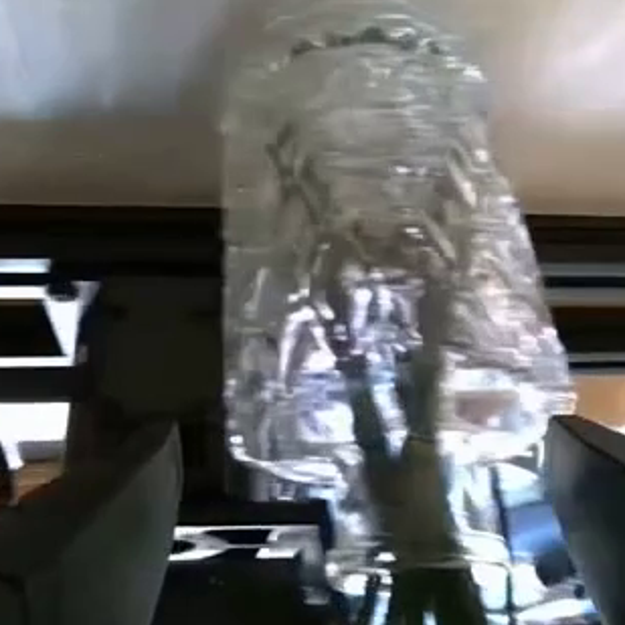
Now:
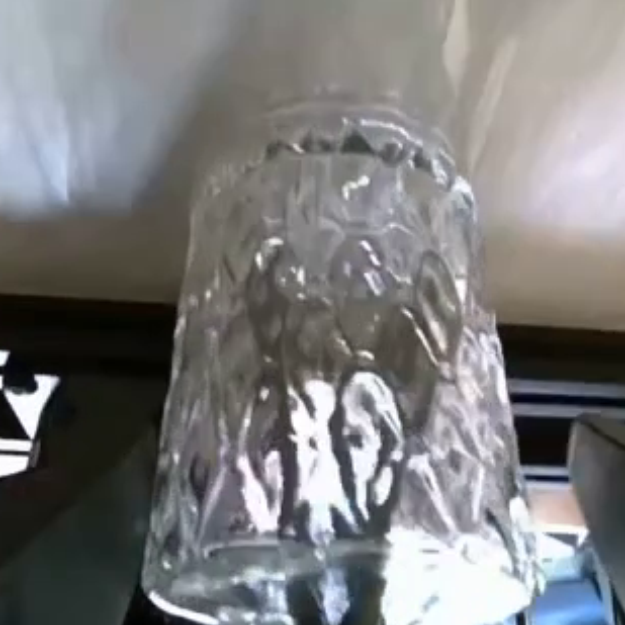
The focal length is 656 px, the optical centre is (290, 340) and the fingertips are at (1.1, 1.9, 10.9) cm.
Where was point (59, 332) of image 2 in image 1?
[97, 239]
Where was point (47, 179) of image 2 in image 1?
[90, 76]
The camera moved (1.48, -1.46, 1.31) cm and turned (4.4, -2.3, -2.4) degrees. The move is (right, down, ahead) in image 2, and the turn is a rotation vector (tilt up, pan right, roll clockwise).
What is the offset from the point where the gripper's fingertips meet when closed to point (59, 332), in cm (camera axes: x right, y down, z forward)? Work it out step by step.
Same point in image 1: (97, 239)
Lens distortion: small
Corrected for the turn = (97, 239) rotated by (-4.4, 2.3, 2.4) degrees = (130, 284)
Disparity in x = 130 - 59 = 71 px
Pixels from centre = 130 - 290 = -160 px
Depth = (focal length * move right - pixels from centre * move ahead) / disparity = (656 * 1.48 - (-160) * 1.31) / 71 = (970.88 - (-209.6)) / 71 = 1180.48 / 71 = 16.6 cm
Right of the camera = (x - centre x) * depth / focal length = (59 - 290) * 16.6 / 656 = -5.8 cm
Down from the camera = (y - centre y) * depth / focal length = (332 - 340) * 16.6 / 656 = -0.2 cm
From the fingertips = (right, down, depth) - fingertips = (-5.8, -0.2, 16.6) - (1.1, 1.9, 10.9) = (-6.9, -2.1, 5.7) cm
Between the fingers? no
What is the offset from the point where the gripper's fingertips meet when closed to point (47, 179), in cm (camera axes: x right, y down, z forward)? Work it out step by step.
Same point in image 1: (90, 76)
Lens distortion: small
Corrected for the turn = (90, 76) rotated by (-4.4, 2.3, 2.4) degrees = (133, 128)
Disparity in x = 133 - 47 = 86 px
Pixels from centre = 133 - 290 = -157 px
Depth = (focal length * move right - pixels from centre * move ahead) / disparity = (656 * 1.48 - (-157) * 1.31) / 86 = (970.88 - (-205.67)) / 86 = 1176.55 / 86 = 13.7 cm
Right of the camera = (x - centre x) * depth / focal length = (47 - 290) * 13.7 / 656 = -5.1 cm
Down from the camera = (y - centre y) * depth / focal length = (179 - 340) * 13.7 / 656 = -3.4 cm
From the fingertips = (right, down, depth) - fingertips = (-5.1, -3.4, 13.7) - (1.1, 1.9, 10.9) = (-6.2, -5.3, 2.8) cm
Between the fingers? no
